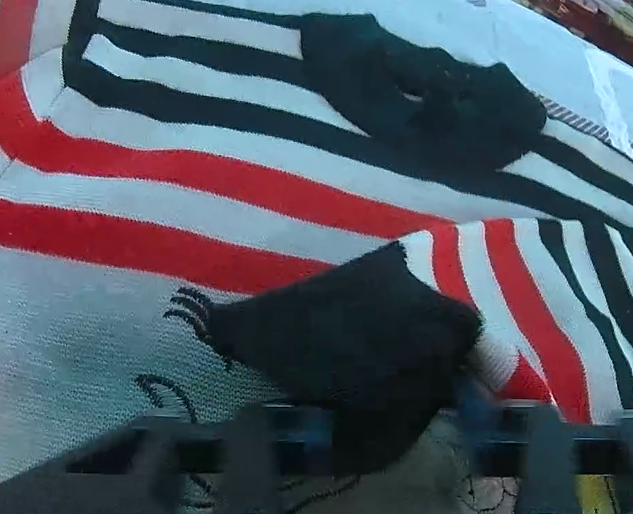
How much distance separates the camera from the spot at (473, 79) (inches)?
11 inches.
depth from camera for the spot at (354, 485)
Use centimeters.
14 centimeters.
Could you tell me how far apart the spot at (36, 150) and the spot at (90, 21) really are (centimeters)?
8 centimeters.
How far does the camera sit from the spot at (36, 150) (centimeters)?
17 centimeters.
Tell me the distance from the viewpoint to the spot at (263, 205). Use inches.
7 inches.
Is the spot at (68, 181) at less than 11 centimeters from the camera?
No.
